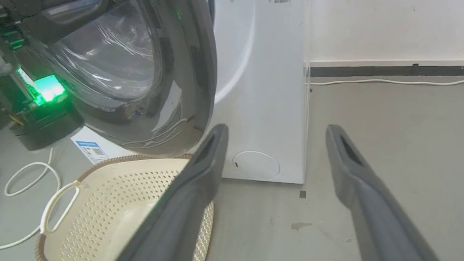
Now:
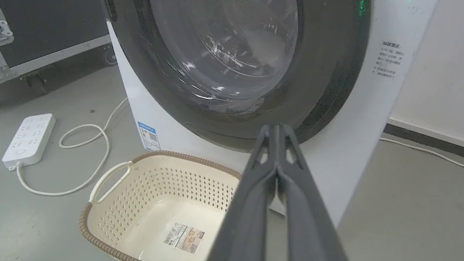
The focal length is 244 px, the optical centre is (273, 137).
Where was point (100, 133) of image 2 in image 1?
[46, 169]
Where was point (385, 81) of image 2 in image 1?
[284, 7]
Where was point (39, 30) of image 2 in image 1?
out of view
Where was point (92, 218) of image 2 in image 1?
[50, 249]
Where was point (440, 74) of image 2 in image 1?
[361, 1]
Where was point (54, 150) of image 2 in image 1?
[2, 202]
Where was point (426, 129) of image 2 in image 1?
[365, 60]
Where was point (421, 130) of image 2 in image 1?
[362, 63]
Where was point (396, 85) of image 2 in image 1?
[296, 8]
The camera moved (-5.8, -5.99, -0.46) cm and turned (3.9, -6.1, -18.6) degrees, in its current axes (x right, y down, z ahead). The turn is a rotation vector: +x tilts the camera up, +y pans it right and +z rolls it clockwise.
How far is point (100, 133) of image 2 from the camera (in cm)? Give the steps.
Same point in image 1: (46, 169)
Lens distortion: too large to triangulate
Estimated depth ≈ 87.3 cm
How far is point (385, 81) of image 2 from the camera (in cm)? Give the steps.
Same point in image 1: (284, 7)
Lens distortion: small
With the camera's turn undone = (284, 7) rotated by (-3.9, 6.1, 18.6) degrees = (347, 39)
Parallax in y = 39 - 81 = -42 px
Pixels from centre = 39 - 137 = -98 px
Depth = (focal length * move down - pixels from centre * move ahead) / parallax = (244 * (-5.99) - (-98) * (-0.46)) / (-42) = (-1461.56 - 45.08) / (-42) = -1506.64 / (-42) = 35.9 cm
